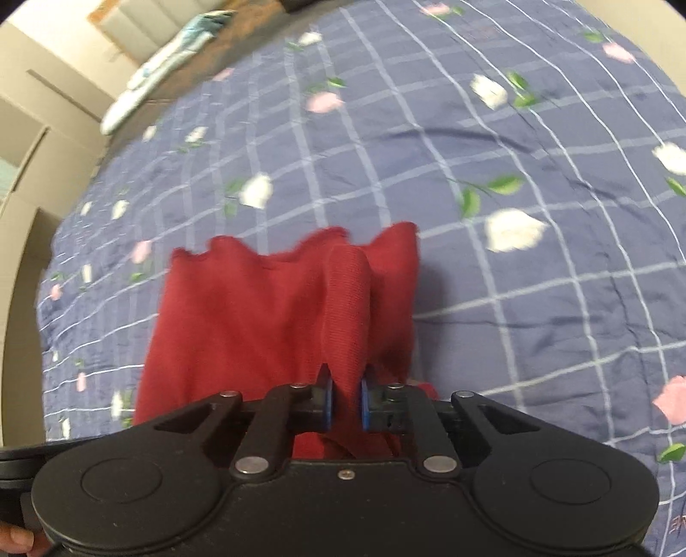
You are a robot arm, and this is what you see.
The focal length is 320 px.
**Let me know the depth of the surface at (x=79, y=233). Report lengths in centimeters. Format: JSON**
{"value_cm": 63.5}

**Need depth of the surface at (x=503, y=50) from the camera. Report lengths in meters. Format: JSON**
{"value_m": 0.283}

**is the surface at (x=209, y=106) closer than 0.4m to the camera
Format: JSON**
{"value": false}

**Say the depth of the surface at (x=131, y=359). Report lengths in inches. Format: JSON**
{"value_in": 15.8}

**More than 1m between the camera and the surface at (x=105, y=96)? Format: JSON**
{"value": true}

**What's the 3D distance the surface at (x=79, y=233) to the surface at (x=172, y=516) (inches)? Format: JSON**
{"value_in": 37.0}

